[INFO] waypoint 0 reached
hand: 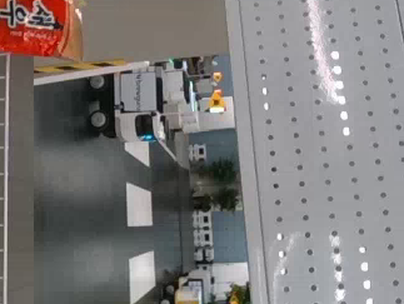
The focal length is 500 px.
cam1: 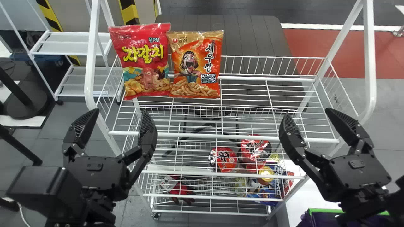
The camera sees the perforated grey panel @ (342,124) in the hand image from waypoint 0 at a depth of 50.2 centimeters.
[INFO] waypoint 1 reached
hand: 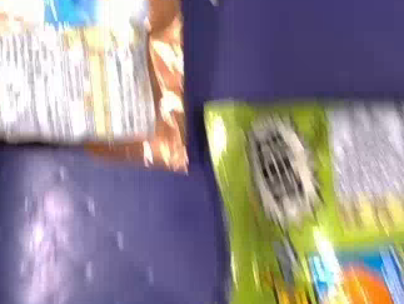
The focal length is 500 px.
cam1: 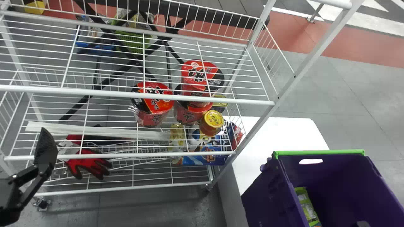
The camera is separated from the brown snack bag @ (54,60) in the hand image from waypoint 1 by 25.5 centimeters.
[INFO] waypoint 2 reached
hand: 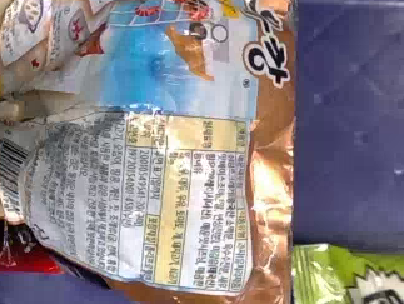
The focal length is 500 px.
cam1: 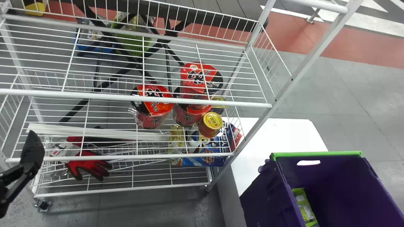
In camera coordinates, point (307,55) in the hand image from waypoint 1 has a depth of 28.5 centimeters.
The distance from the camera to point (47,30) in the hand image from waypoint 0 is 50.6 centimeters.
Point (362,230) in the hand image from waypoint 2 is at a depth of 24.0 centimeters.
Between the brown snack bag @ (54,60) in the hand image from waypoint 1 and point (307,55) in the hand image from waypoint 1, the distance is 14.2 centimeters.
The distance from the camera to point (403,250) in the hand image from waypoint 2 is 24.0 centimeters.
